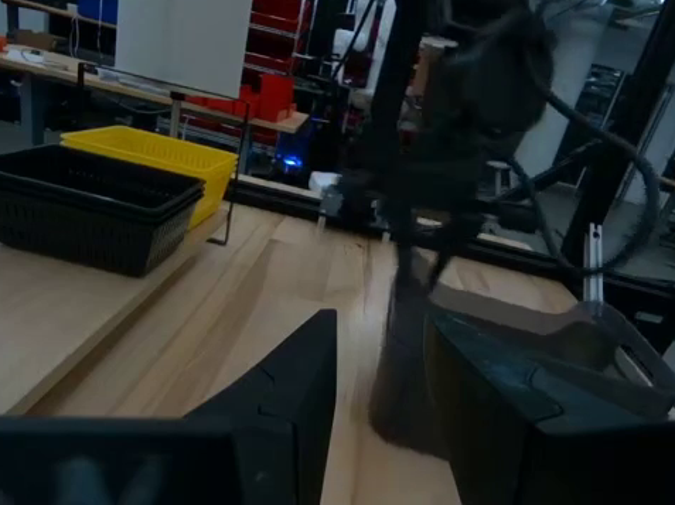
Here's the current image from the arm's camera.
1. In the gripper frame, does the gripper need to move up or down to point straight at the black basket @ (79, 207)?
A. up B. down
B
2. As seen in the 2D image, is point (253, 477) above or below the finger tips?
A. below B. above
A
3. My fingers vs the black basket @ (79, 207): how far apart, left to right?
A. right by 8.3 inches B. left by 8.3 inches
B
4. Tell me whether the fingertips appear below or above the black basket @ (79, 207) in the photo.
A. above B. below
B
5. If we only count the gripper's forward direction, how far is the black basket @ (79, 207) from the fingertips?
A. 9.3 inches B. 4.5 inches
A
